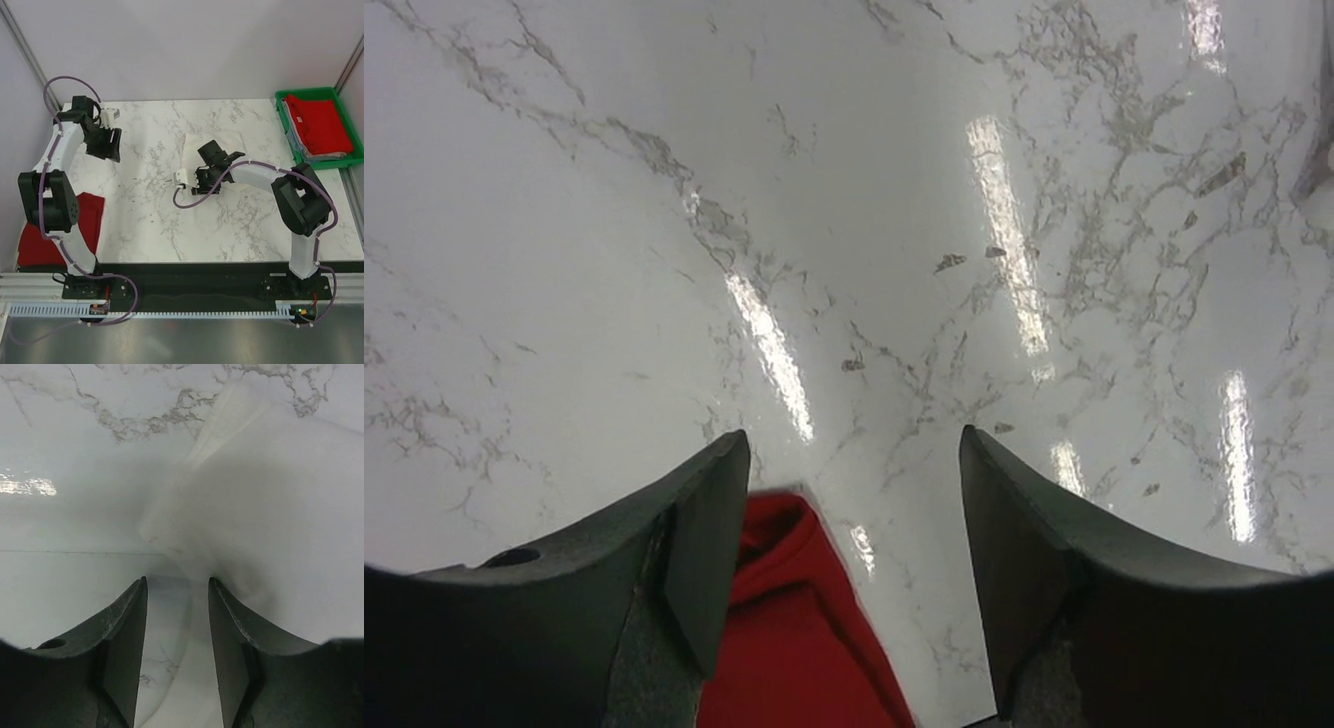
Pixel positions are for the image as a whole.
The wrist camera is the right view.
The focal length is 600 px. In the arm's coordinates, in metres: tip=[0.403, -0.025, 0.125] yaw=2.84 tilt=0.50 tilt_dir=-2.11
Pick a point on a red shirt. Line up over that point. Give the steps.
Red shirt: at (796, 637)
Where the gripper would land: (819, 305)
Error right in the picture ≈ -0.019 m
Error up in the picture ≈ -0.165 m
Picture right, in the arm's axes = (cos(yaw), sin(yaw)) = (cos(2.84), sin(2.84)) = (-0.955, 0.297)
Picture up, in the arm's axes = (-sin(yaw), cos(yaw)) = (-0.297, -0.955)
Move = error right × picture right + error up × picture up = -0.019 × (-0.955, 0.297) + (-0.165) × (-0.297, -0.955) = (0.067, 0.152) m
Target = tip + move = (0.403, -0.025) + (0.067, 0.152) = (0.470, 0.127) m
Distance to move = √(0.067² + 0.152²) = 0.166 m
Lined up before moving (within 0.02 m)? 0.166 ≥ 0.02, so no
